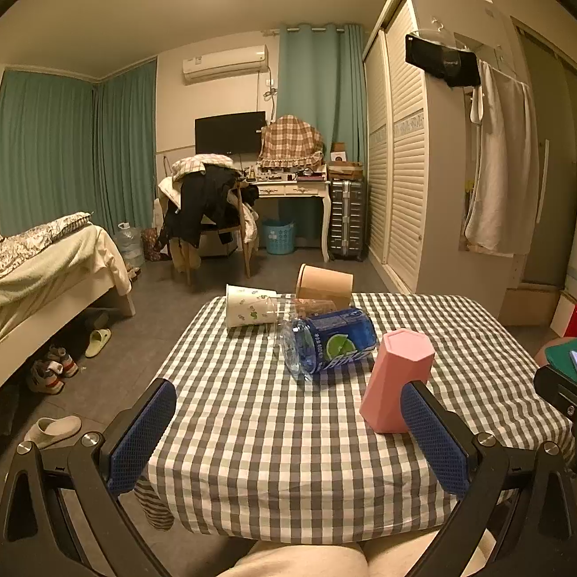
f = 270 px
### From the camera's perspective, is 'to the left of the white paper cup at column 247, row 305' a wrong description of where the pink hexagonal cup at column 405, row 357 is?
yes

### In the image, which direction should the white paper cup at column 247, row 305 be nudged to increase its distance from the pink hexagonal cup at column 405, row 357, left or right?
left

### Switching sharp focus from the pink hexagonal cup at column 405, row 357 to the blue bottle at column 333, row 339, should the focus distance move nearer or farther?
farther

### If the arm drove the camera straight at either of the pink hexagonal cup at column 405, row 357 or the blue bottle at column 333, row 339 at the same speed, which would leave more time to stop before impact?
the blue bottle

